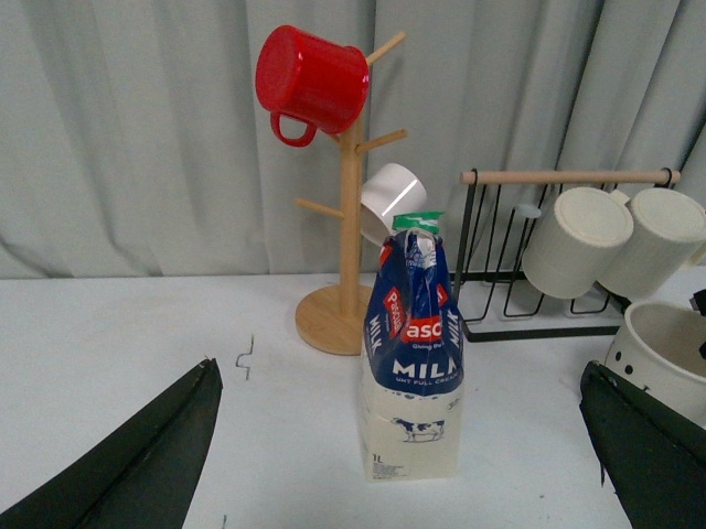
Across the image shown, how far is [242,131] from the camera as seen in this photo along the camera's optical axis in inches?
18.97

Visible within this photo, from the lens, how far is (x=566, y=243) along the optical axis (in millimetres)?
417

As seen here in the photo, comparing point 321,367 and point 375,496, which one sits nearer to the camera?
point 375,496

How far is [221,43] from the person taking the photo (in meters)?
0.428

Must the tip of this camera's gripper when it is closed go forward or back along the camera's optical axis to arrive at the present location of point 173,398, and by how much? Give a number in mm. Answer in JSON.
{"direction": "back", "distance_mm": 19}

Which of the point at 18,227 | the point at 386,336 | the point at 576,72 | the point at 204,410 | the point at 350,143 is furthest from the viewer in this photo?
the point at 18,227

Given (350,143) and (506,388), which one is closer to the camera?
(350,143)

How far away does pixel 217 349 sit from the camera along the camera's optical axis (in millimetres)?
479

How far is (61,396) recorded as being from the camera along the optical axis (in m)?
0.420

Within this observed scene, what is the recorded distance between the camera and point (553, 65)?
1.509ft

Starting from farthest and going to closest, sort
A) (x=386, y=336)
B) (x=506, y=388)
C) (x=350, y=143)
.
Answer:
(x=506, y=388), (x=350, y=143), (x=386, y=336)

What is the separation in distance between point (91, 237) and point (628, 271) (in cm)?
62.0

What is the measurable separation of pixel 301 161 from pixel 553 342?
1.155 feet

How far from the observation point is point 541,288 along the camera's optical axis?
0.478 m

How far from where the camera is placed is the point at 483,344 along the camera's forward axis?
497 millimetres

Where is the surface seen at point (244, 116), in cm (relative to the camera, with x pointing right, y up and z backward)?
(-11.8, 16.7, -47.2)

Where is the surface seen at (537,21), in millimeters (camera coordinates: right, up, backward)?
(186, 253, -441)

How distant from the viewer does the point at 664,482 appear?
0.250ft

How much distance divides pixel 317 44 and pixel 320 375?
0.302 m

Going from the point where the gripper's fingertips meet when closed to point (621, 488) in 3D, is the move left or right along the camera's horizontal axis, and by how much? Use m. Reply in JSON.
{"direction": "right", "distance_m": 0.044}

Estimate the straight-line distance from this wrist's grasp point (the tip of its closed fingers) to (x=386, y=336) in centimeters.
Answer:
19.2

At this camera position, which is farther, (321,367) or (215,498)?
(321,367)

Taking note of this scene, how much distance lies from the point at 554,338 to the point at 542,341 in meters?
0.017

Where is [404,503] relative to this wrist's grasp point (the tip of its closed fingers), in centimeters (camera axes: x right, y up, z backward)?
(3.0, -15.6, -23.3)

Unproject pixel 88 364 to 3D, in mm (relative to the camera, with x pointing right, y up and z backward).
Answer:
(-278, -98, -458)

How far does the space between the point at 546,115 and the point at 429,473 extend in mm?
403

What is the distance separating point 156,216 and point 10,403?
9.42 inches
